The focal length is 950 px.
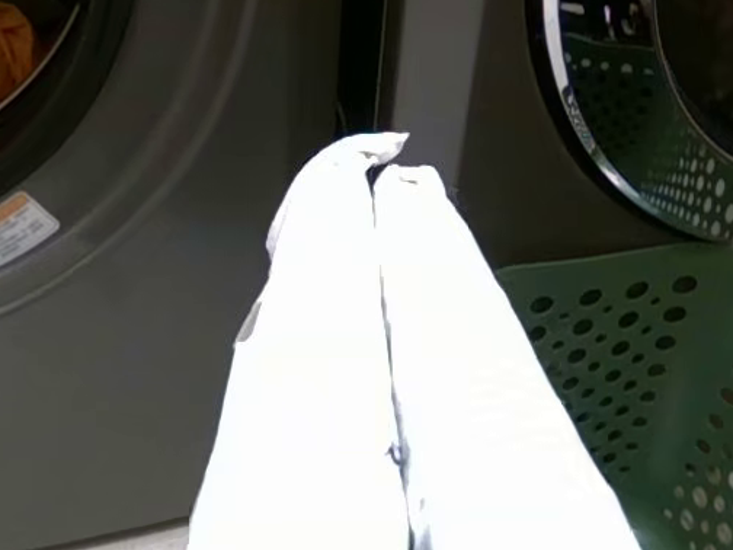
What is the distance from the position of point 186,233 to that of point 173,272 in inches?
1.39

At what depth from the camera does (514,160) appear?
2.156ft

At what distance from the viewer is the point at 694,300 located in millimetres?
767

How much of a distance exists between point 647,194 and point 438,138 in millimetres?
158

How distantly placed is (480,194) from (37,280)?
0.31m

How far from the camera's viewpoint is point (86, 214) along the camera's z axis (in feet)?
2.09

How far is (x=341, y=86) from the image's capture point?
2.187 ft

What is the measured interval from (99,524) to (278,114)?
421 millimetres

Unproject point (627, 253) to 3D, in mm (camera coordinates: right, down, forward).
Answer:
(191, -16, 721)

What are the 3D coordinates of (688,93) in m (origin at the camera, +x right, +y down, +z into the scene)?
(0.210, -0.120, 0.639)

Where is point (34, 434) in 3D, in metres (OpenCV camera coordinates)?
(-0.259, 0.124, 0.722)

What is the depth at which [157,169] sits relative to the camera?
2.027 ft

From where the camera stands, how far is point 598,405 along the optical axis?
81.8 cm

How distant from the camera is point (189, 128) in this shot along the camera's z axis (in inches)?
23.78

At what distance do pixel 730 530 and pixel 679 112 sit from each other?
14.67 inches

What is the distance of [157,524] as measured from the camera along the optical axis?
84.5 centimetres

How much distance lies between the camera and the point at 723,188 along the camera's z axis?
696 millimetres

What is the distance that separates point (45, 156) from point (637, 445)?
0.56 metres
